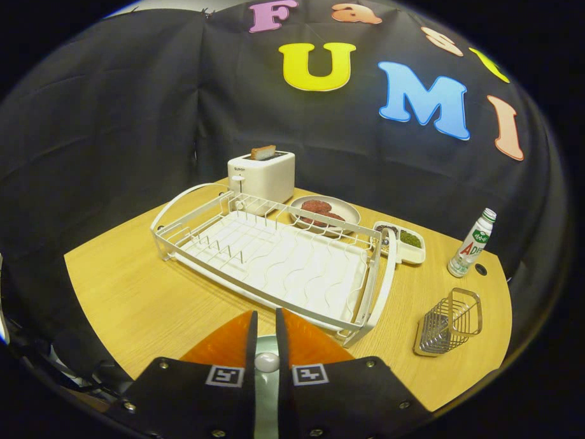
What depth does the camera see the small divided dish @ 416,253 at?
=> approximately 447 mm
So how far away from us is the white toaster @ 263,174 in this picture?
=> approximately 485 mm
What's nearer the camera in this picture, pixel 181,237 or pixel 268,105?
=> pixel 181,237
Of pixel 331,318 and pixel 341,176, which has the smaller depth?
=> pixel 331,318
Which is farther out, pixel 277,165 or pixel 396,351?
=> pixel 277,165
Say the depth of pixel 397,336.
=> approximately 247 mm
